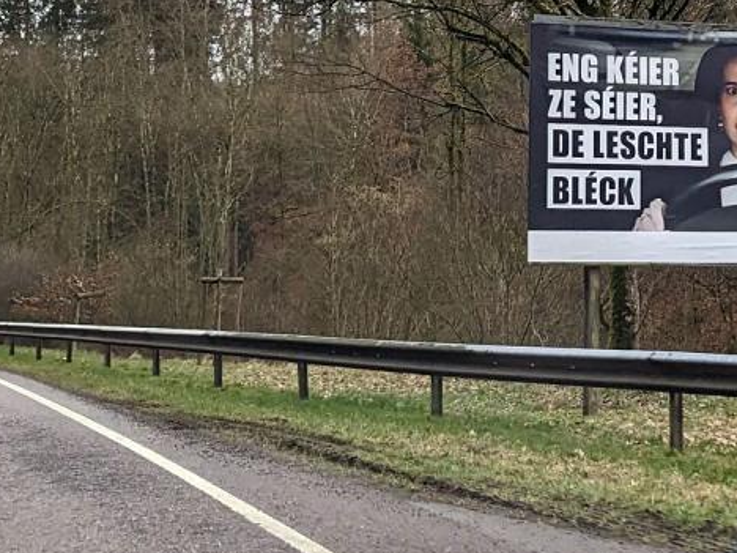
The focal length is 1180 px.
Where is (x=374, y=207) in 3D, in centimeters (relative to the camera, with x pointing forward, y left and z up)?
(2855, -12, 168)

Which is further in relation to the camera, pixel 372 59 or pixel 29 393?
pixel 372 59

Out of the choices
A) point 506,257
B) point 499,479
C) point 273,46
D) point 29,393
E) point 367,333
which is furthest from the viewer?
point 273,46

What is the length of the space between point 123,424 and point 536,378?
419 centimetres

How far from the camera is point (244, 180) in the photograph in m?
37.3

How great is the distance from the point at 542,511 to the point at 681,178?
7091 mm

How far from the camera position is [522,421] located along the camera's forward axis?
1212 centimetres

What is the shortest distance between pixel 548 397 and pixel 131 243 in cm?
2849

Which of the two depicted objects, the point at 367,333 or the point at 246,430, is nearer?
the point at 246,430

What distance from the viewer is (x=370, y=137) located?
31.9 meters

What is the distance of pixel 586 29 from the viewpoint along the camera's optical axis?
1313cm

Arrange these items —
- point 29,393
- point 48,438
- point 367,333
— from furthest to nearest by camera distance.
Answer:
point 367,333 > point 29,393 > point 48,438

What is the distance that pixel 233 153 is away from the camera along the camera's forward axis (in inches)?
1444

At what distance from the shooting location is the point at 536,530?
265 inches

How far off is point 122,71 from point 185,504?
37.3 m

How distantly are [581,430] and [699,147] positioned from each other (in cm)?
397

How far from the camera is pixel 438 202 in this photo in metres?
26.1

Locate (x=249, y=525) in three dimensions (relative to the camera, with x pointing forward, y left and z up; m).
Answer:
(6.68, 0.68, -1.41)

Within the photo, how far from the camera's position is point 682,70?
1346cm

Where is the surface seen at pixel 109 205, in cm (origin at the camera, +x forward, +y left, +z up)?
(4345, 972, 266)

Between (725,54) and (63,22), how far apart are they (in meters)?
42.0

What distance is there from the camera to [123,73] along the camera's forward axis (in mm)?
42666
